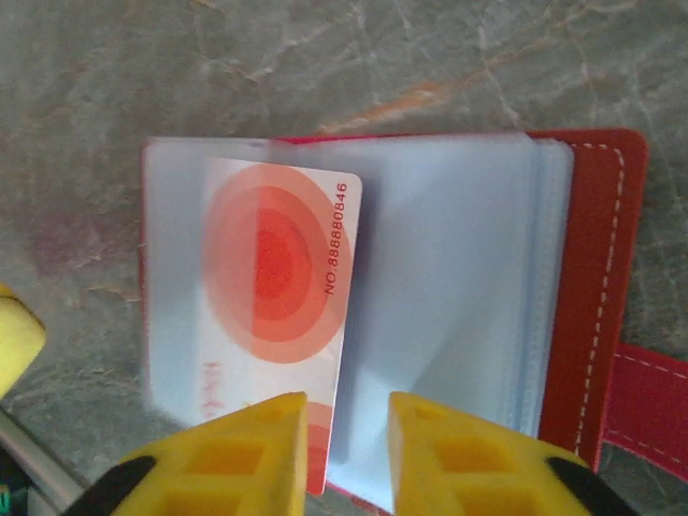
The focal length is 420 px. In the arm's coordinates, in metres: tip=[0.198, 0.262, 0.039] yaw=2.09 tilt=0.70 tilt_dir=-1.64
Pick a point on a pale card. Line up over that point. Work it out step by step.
Pale card: pixel (274, 281)
Going straight down, the gripper lands at: (387, 388)
Error right in the image ≈ -0.026 m
Error up in the image ≈ 0.027 m
Image right, in the arm's axes = (cos(yaw), sin(yaw)) = (cos(2.09), sin(2.09)) = (-0.496, 0.868)
Image up, in the arm's axes = (-sin(yaw), cos(yaw)) = (-0.868, -0.496)
Move = error right * image right + error up * image up = -0.026 * (-0.496, 0.868) + 0.027 * (-0.868, -0.496) = (-0.011, -0.036) m
Goal = tip + move = (0.198, 0.262) + (-0.011, -0.036) = (0.187, 0.226) m
Length of the move = sqrt((-0.011)^2 + (-0.036)^2) = 0.038 m
Lined up already (within 0.02 m)? 0.038 >= 0.02, so no
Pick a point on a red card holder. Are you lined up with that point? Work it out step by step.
Red card holder: pixel (586, 269)
Going straight down, the gripper lands at: (387, 388)
Error right in the image ≈ 0.043 m
Error up in the image ≈ 0.033 m
Image right, in the arm's axes = (cos(yaw), sin(yaw)) = (cos(2.09), sin(2.09)) = (-0.496, 0.868)
Image up, in the arm's axes = (-sin(yaw), cos(yaw)) = (-0.868, -0.496)
Move = error right * image right + error up * image up = 0.043 * (-0.496, 0.868) + 0.033 * (-0.868, -0.496) = (-0.050, 0.021) m
Goal = tip + move = (0.198, 0.262) + (-0.050, 0.021) = (0.148, 0.283) m
Length of the move = sqrt((-0.050)^2 + 0.021^2) = 0.054 m
Lined up (within 0.02 m)? 0.054 >= 0.02, so no
